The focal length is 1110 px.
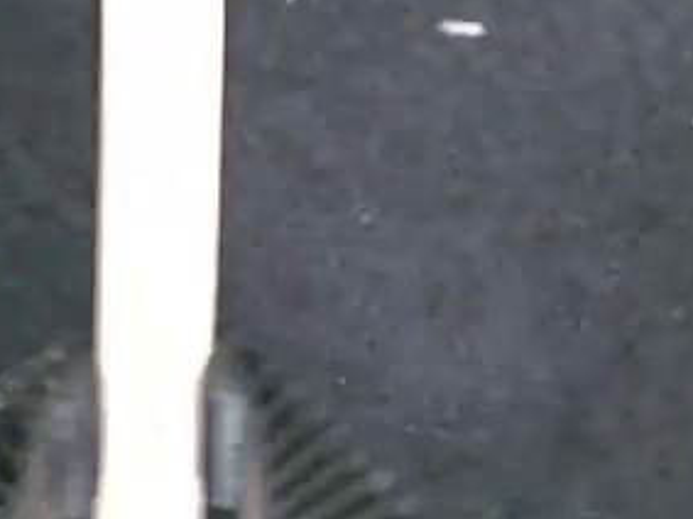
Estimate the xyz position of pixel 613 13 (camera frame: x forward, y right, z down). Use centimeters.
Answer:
(11.0, 2.5, -2.3)

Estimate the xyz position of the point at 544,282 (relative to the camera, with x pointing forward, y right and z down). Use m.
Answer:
(0.119, 0.020, 0.002)

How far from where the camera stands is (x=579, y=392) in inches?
4.89

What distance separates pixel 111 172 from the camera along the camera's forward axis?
0.11 m

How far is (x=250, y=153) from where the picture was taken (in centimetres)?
11.0

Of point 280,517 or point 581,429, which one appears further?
point 581,429

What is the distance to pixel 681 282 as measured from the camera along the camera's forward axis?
0.12m

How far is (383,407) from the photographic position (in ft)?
0.40

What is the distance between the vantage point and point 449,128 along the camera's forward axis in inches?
4.40

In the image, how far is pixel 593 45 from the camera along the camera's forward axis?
0.11 metres

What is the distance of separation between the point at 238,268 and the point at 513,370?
0.03 metres

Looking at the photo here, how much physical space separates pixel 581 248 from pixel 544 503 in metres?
0.03

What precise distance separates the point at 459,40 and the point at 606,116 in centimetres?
1.7

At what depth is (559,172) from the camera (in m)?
0.12

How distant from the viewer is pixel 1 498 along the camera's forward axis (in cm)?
9.8

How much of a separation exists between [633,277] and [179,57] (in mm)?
52

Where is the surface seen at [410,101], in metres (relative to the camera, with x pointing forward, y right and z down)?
(0.110, 0.006, -0.015)

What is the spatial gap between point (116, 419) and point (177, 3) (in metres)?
0.04
